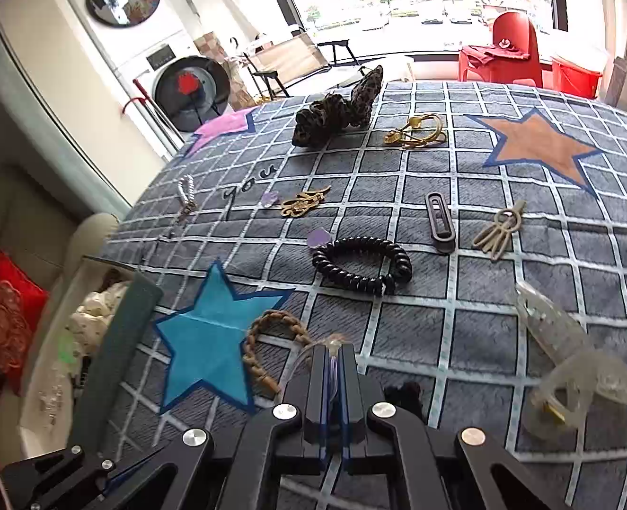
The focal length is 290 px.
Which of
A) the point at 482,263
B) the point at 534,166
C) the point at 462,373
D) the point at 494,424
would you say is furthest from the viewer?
the point at 534,166

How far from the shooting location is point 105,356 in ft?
0.624

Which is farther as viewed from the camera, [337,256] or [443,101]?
[443,101]

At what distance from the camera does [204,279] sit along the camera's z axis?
235 millimetres

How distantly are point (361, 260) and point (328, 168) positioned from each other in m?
0.119

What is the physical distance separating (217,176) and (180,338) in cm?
21.8

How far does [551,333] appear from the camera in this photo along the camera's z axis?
0.104m

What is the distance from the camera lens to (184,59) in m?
1.297

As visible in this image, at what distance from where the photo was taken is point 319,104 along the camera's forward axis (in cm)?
27.2

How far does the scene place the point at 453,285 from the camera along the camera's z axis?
0.510ft

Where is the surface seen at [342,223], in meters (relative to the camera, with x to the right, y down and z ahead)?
(0.022, -0.024, 0.216)

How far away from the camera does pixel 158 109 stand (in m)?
1.008

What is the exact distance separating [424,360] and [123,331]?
0.236 metres

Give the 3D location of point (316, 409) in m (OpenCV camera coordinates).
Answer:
(0.000, 0.045, 0.076)

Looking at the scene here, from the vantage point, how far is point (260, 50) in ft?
4.479

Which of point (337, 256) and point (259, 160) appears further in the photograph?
point (259, 160)

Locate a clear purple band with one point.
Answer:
(335, 367)

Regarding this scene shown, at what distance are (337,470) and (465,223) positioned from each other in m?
0.170
